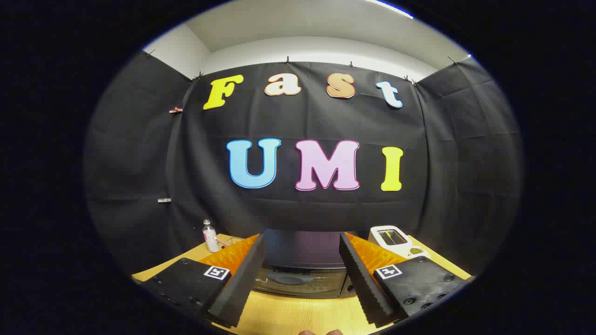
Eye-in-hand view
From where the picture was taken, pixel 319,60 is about 85.0 centimetres away.
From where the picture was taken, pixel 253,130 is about 81.9 centimetres away.
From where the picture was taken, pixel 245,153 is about 80.8 centimetres away.
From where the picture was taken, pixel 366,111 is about 83.3 centimetres away.
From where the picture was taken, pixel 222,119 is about 81.2 centimetres away.
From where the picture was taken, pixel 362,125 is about 83.0 centimetres away.
